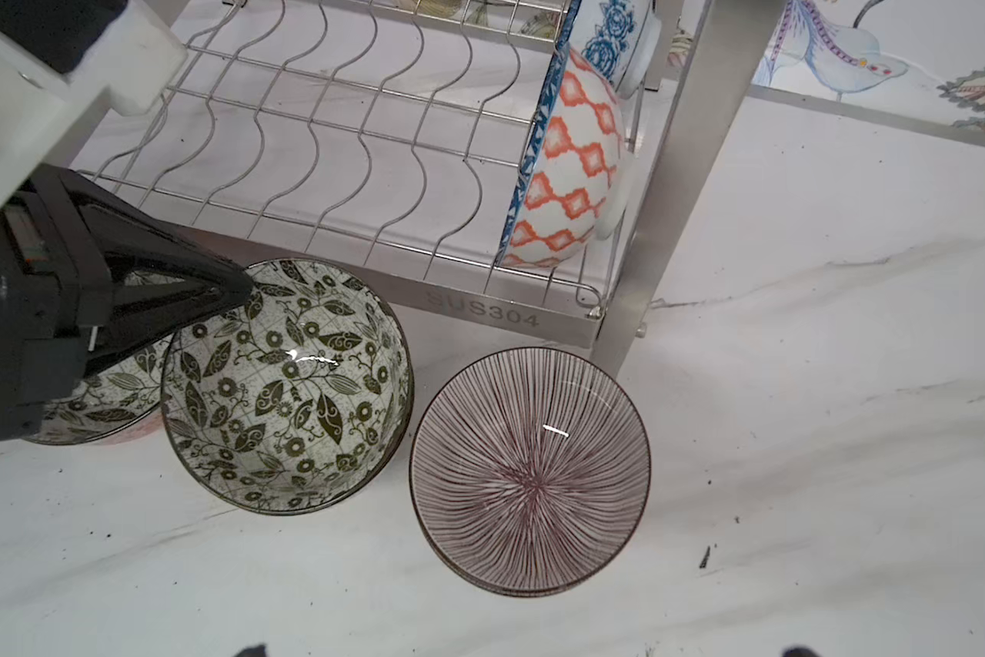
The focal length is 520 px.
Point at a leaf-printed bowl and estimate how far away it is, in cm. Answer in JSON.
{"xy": [286, 382], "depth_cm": 29.2}
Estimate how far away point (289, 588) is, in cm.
28.5
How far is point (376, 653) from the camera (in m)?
0.28
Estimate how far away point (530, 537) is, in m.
0.27
